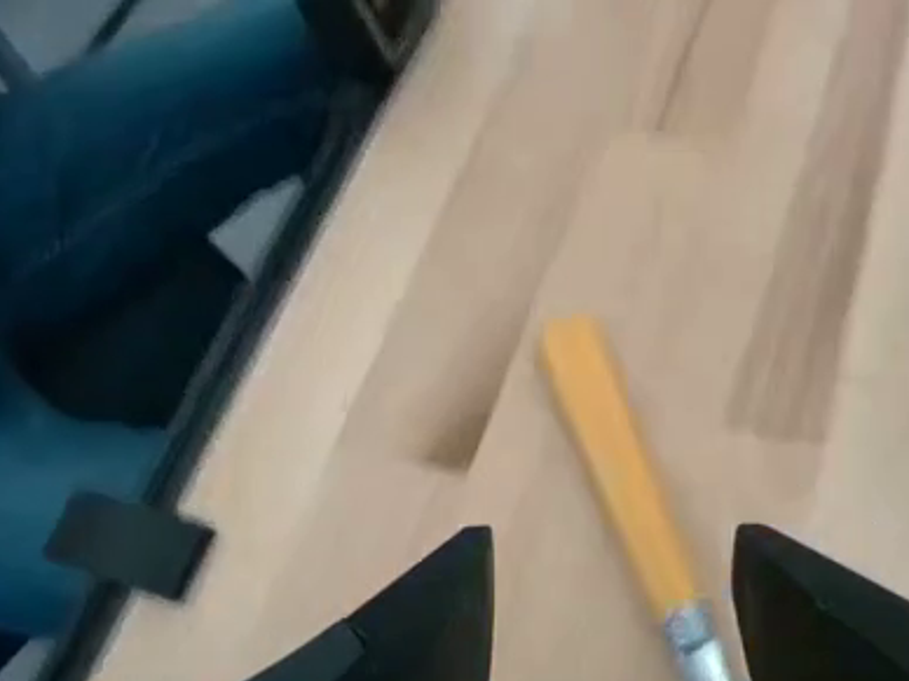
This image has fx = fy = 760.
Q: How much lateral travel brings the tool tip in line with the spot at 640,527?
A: Right 0.015 m.
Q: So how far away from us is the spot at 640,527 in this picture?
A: 0.194 m.
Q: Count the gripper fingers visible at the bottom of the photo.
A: Two gripper fingers
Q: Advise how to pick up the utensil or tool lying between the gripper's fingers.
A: Close the fingers gently across the narrow width of its orange handle, then lift it straight up.
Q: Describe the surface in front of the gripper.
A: It is a light wooden surface made of planks in varying shades, with a dark edge.
